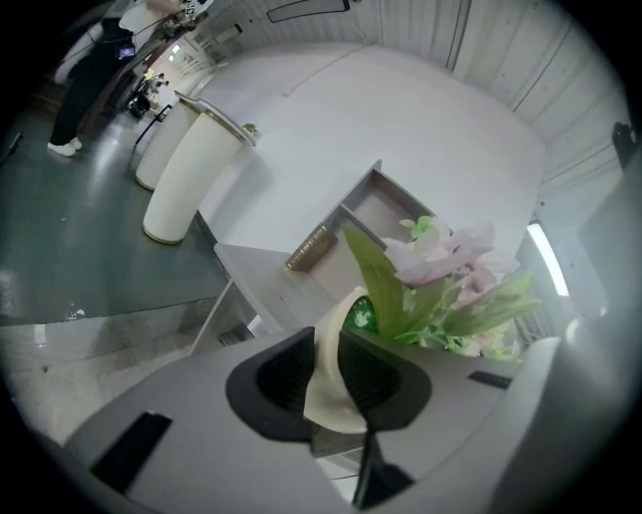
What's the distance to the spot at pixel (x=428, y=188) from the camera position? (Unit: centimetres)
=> Approx. 21.0 cm
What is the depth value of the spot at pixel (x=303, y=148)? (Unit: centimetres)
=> Approx. 24.8 cm
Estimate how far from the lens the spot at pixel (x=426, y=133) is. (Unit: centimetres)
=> Approx. 17.9 cm
